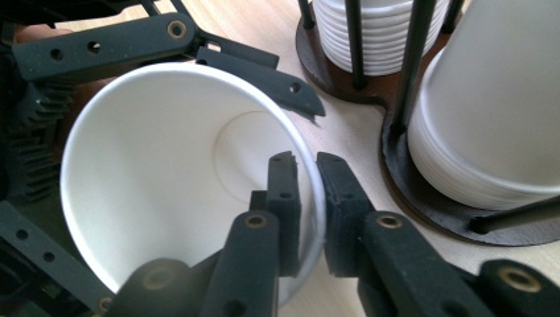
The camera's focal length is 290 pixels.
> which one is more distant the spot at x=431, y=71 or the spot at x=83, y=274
spot at x=431, y=71
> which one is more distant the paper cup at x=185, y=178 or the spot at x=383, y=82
spot at x=383, y=82
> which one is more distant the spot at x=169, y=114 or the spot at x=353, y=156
spot at x=353, y=156
